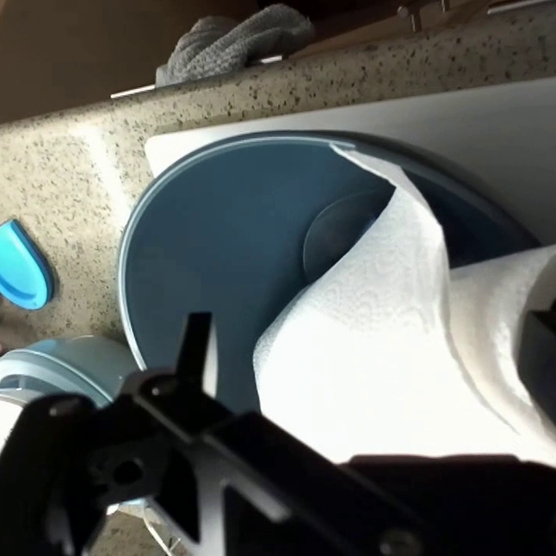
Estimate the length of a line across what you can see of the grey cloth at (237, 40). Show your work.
Real span ≈ 13.8 cm
Opposite edges: (171, 54), (312, 25)
Apparent span = √((312 − 171)² + (54 − 25)²) = 144 px
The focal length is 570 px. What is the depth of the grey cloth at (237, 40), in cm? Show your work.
Depth = focal length × real span / apparent span = 570 × 13.8 / 144 = 54.6 cm
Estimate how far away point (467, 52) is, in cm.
32.5
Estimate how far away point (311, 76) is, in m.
0.377
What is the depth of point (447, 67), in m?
0.334
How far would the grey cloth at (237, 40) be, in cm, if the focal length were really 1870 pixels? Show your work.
Depth = focal length × real span / apparent span = 1870 × 13.8 / 144 = 179.2 cm
